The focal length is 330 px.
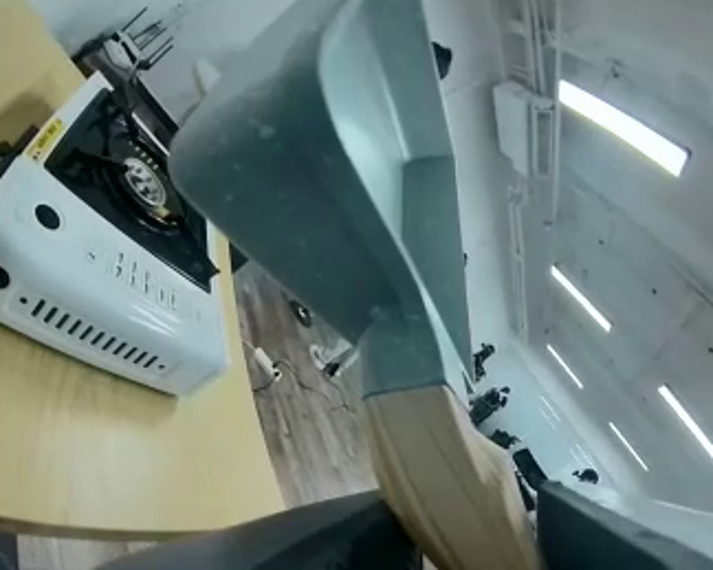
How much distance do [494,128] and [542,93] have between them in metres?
0.864

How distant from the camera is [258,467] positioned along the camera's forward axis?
40.7 cm

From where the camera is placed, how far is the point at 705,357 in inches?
93.89

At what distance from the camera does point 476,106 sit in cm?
336.2

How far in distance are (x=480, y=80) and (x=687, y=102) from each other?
2.180 metres

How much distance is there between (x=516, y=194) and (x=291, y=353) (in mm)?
3324

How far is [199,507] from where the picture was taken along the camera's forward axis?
30.1 centimetres

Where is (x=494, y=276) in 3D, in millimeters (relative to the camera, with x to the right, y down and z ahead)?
(2441, -201, 5646)

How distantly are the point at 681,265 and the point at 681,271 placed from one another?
0.072m

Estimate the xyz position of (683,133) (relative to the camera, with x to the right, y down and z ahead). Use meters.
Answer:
(2.314, -1.294, 1.627)

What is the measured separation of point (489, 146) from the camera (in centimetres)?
377.1

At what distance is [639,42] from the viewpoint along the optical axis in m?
1.491

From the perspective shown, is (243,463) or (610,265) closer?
(243,463)

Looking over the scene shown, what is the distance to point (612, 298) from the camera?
12.716ft

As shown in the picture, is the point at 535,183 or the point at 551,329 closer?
the point at 535,183

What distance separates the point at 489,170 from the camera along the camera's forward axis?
4.043m

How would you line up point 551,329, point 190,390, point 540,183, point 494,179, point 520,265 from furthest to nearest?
point 551,329, point 520,265, point 494,179, point 540,183, point 190,390
